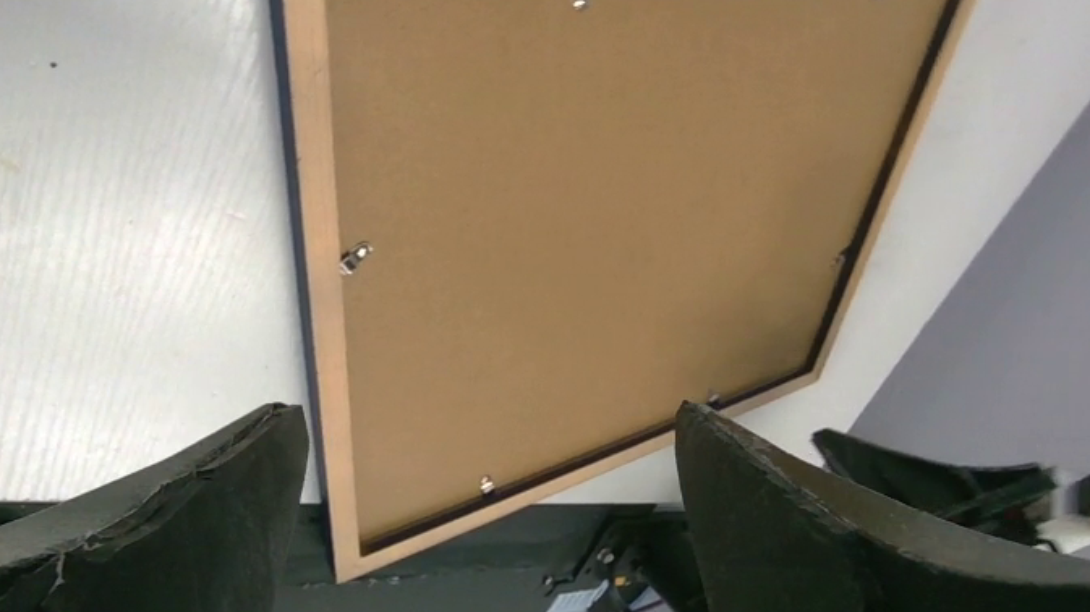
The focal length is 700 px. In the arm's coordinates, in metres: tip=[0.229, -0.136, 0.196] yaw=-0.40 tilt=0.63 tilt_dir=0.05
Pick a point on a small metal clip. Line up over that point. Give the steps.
Small metal clip: pixel (355, 256)
Spot straight below the gripper: (236, 156)
Gap right in the picture ≈ 0.039 m
Gap up in the picture ≈ -0.052 m
Picture right, in the arm's axes = (cos(yaw), sin(yaw)) = (cos(-0.40), sin(-0.40)) = (0.921, -0.389)
Picture up, in the arm's axes = (-sin(yaw), cos(yaw)) = (0.389, 0.921)
Move = gap right * picture right + gap up * picture up = 0.039 * (0.921, -0.389) + (-0.052) * (0.389, 0.921) = (0.016, -0.063) m
Goal = tip + move = (0.229, -0.136) + (0.016, -0.063) = (0.245, -0.199) m
Length of the move = sqrt(0.016^2 + (-0.063)^2) = 0.065 m
Already lined up (within 0.02 m)? 0.065 >= 0.02, so no
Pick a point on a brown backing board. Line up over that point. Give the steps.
Brown backing board: pixel (603, 164)
Spot straight below the gripper: (236, 156)
Gap right in the picture ≈ 0.177 m
Gap up in the picture ≈ -0.036 m
Picture right, in the arm's axes = (cos(yaw), sin(yaw)) = (cos(-0.40), sin(-0.40)) = (0.921, -0.389)
Picture up, in the arm's axes = (-sin(yaw), cos(yaw)) = (0.389, 0.921)
Move = gap right * picture right + gap up * picture up = 0.177 * (0.921, -0.389) + (-0.036) * (0.389, 0.921) = (0.149, -0.102) m
Goal = tip + move = (0.229, -0.136) + (0.149, -0.102) = (0.378, -0.238) m
Length of the move = sqrt(0.149^2 + (-0.102)^2) = 0.181 m
Already lined up (within 0.02 m)? 0.181 >= 0.02, so no
